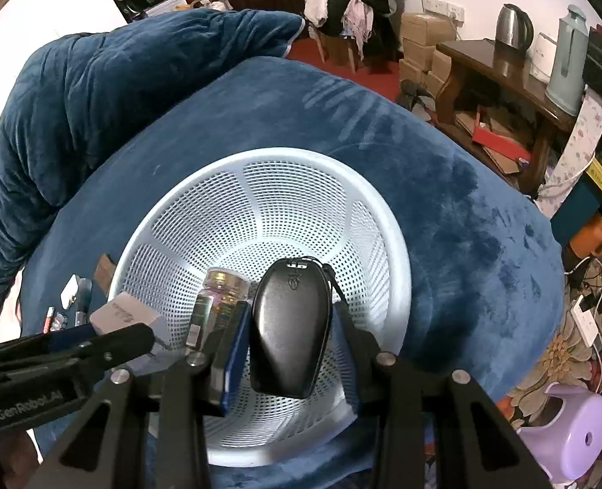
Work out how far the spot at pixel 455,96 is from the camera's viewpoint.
75.2 centimeters
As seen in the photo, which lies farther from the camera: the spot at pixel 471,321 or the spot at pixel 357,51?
the spot at pixel 357,51
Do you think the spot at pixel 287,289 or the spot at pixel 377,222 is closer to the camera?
the spot at pixel 287,289
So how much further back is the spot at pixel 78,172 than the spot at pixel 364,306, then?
34.2 centimeters
